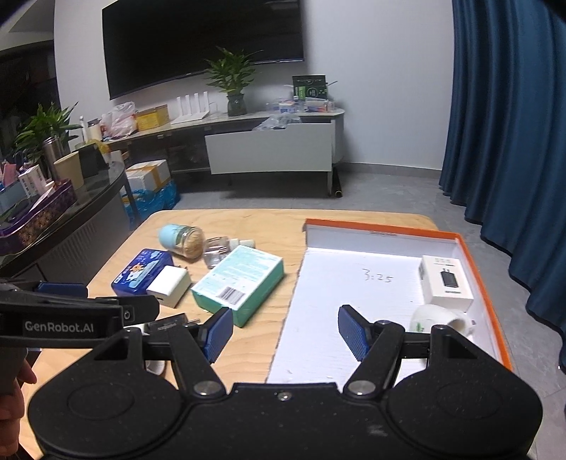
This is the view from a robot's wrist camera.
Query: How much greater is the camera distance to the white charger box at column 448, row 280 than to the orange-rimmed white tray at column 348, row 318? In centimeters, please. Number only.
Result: 15.1
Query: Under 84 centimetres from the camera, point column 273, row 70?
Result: No.
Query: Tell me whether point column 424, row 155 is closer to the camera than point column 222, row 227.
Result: No.
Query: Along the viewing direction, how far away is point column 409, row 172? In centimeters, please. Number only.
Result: 154.2
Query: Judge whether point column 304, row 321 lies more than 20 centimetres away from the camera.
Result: Yes.
